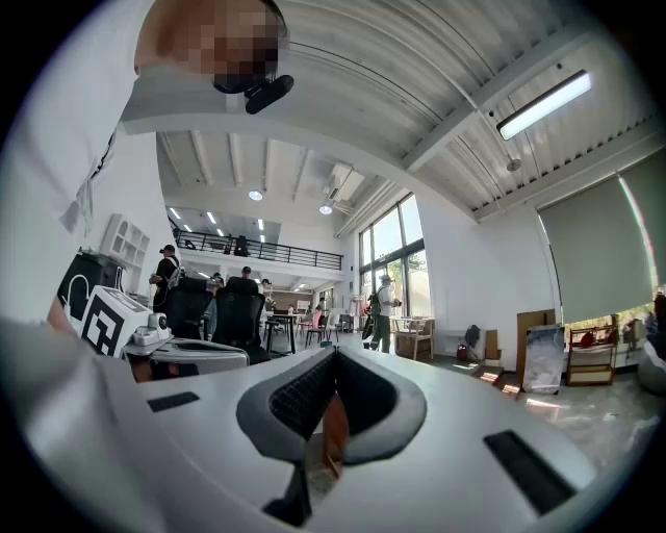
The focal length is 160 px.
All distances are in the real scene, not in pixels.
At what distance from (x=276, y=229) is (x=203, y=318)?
748.2cm

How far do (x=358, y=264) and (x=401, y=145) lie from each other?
5804mm

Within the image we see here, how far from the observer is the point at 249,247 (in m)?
6.968

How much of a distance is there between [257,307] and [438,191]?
2873mm

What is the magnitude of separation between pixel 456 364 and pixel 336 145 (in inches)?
137.80

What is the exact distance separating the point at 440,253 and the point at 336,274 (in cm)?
516.5

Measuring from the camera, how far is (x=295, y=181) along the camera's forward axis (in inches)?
263.54

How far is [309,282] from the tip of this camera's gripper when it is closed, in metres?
7.914

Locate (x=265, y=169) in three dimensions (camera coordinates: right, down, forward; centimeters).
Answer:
(-307.7, -436.2, 589.7)

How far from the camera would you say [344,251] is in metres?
8.231

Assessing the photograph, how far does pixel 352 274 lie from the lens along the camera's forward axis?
723.4cm

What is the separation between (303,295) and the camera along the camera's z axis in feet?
26.083

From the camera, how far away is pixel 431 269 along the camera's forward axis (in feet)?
11.205

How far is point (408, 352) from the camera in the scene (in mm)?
2785

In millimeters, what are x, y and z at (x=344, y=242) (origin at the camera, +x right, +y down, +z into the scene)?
(485, -1425, 8392)

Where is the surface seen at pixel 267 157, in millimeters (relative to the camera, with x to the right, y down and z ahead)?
(-2684, -4374, 5170)

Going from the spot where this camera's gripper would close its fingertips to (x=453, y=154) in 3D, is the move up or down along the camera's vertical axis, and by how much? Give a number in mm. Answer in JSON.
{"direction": "up", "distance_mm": 1529}

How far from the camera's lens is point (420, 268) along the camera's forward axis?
13.682ft

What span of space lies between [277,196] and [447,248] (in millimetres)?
7857

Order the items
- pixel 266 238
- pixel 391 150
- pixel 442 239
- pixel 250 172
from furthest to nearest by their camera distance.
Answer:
1. pixel 266 238
2. pixel 250 172
3. pixel 442 239
4. pixel 391 150

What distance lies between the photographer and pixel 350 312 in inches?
258.55

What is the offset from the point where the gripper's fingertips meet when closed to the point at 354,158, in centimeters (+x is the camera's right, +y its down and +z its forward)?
(21.2, -128.3, 144.1)

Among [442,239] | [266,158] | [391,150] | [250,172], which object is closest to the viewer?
[391,150]

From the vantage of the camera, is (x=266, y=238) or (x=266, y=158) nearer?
(x=266, y=158)

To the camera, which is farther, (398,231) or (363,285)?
(363,285)

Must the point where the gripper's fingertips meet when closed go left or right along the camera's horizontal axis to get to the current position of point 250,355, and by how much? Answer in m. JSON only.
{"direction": "left", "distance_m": 0.736}

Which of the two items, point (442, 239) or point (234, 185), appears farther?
point (234, 185)
